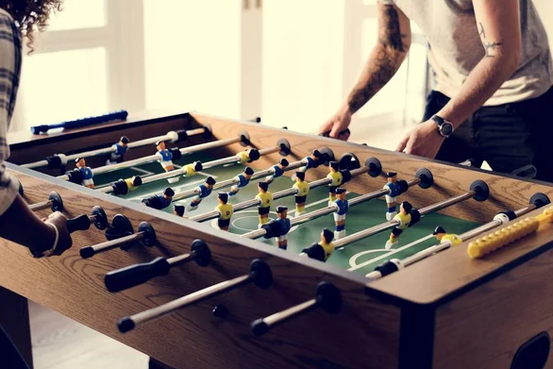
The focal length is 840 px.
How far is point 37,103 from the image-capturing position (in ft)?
13.3

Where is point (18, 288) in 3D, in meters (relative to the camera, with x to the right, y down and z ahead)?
(-0.62, 0.25, 2.02)

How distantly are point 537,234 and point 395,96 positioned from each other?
4998mm

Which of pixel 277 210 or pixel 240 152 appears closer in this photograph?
pixel 277 210

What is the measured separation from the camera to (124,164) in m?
2.30

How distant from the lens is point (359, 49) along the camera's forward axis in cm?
579

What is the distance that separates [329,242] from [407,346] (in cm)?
38

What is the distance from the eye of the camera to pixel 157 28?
4507 millimetres

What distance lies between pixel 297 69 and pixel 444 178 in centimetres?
367

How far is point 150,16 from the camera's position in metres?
4.46

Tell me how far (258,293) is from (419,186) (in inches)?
29.1

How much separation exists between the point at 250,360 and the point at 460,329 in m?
0.40

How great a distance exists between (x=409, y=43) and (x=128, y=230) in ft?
4.68

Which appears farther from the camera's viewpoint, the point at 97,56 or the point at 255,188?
the point at 97,56

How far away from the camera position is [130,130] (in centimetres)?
260

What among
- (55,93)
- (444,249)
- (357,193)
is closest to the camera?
(444,249)

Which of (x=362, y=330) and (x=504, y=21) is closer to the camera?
(x=362, y=330)

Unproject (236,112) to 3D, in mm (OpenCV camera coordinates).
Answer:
(-230, -411, 4824)

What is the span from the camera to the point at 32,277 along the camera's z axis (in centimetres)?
197

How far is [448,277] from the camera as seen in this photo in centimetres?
140

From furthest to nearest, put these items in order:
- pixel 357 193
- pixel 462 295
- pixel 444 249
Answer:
pixel 357 193 → pixel 444 249 → pixel 462 295

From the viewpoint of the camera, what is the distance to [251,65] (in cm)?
478

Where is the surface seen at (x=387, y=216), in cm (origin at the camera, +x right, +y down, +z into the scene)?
(27, 8, 203)
